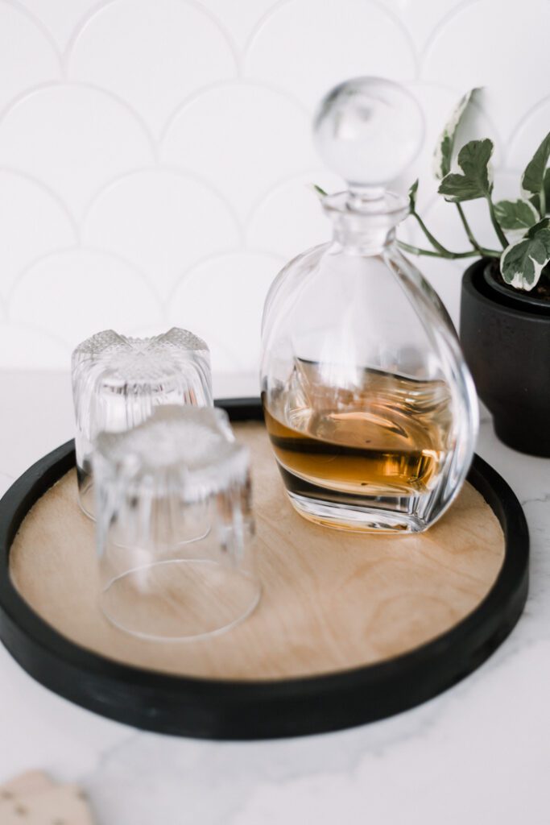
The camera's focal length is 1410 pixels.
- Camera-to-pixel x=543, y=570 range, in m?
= 0.743
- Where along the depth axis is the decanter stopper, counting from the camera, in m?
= 0.661
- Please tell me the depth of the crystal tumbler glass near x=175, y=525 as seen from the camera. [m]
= 0.712
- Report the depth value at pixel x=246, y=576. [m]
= 0.713
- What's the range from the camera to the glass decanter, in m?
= 0.744
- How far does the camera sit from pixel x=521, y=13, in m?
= 0.825
